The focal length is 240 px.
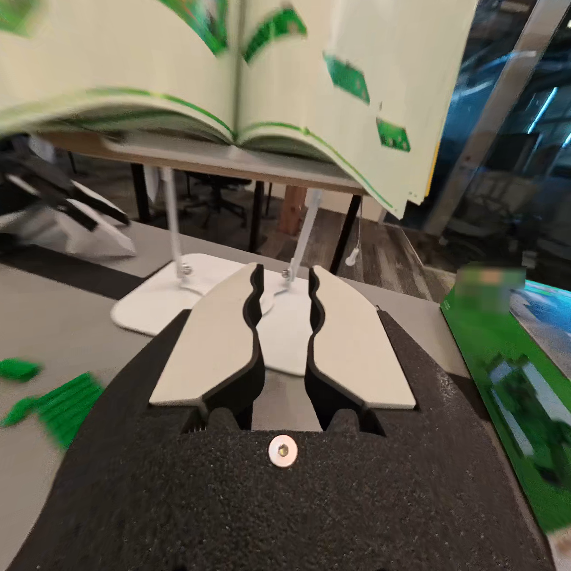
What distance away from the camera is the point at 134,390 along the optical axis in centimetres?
6.4

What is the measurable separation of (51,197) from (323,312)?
349 millimetres

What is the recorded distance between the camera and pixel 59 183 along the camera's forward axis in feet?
0.938

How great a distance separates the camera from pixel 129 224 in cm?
41.9

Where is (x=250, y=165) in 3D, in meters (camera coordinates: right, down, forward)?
(-0.026, -0.090, 0.180)

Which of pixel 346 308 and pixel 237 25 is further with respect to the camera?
pixel 237 25

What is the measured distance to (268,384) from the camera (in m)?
0.211

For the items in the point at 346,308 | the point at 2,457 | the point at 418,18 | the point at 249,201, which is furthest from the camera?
the point at 249,201

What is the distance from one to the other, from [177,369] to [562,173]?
4.470 m

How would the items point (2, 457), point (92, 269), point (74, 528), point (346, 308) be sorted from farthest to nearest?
1. point (92, 269)
2. point (2, 457)
3. point (346, 308)
4. point (74, 528)

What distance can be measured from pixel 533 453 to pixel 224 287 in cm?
24.6

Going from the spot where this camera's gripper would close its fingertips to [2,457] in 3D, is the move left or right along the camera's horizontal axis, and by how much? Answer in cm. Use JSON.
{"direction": "left", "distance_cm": 16.7}

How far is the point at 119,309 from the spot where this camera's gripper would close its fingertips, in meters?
0.203

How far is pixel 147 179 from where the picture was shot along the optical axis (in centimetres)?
204.9

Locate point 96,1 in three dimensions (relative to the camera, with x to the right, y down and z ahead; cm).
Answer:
(-8.9, -13.4, 11.3)

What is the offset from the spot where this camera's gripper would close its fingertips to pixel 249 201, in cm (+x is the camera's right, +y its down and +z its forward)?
(-47.9, -111.2, 305.5)

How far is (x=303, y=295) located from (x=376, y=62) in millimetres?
235

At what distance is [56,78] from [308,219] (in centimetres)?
20.7

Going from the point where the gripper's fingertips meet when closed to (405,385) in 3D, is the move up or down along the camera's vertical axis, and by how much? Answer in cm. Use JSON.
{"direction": "down", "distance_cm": 3.7}

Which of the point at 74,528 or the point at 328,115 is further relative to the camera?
the point at 328,115

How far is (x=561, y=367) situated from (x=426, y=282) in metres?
2.191

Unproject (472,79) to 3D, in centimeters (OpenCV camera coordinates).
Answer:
(224.7, -247.2, 288.0)

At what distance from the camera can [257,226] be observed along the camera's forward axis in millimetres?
1888

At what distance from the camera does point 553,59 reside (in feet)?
9.778

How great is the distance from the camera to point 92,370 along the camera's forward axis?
7.62 inches

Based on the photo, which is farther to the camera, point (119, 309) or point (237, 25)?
point (119, 309)

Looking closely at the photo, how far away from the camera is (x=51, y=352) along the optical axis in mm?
200
